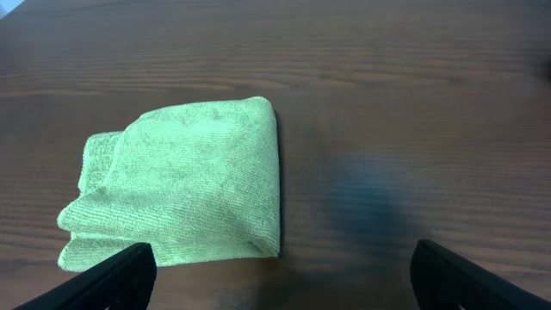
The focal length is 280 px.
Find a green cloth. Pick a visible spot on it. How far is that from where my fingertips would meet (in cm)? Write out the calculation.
Where the fingertips would meet: pixel (275, 254), depth: about 9.5 cm
Green cloth: pixel (178, 182), depth: about 19.3 cm
Ahead = object depth - fingertip depth = 19.3 - 9.5 = 9.8 cm
Right of the fingertips: about -6.8 cm
Down from the fingertips: about -1.5 cm
Total distance = sqrt(ahead^2 + right^2 + down^2) = sqrt(9.8^2 + (-6.8)^2 + (-1.5)^2) = 12.0 cm
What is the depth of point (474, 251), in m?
0.183
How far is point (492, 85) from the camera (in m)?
0.266
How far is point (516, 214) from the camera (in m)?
0.193
